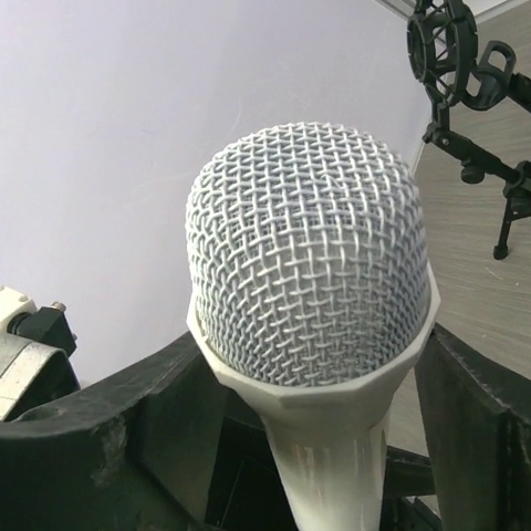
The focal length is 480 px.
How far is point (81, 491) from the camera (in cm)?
6.3
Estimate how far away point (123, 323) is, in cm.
73.0
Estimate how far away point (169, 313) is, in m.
0.759
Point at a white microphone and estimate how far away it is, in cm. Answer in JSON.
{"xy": [312, 312], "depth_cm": 8.6}
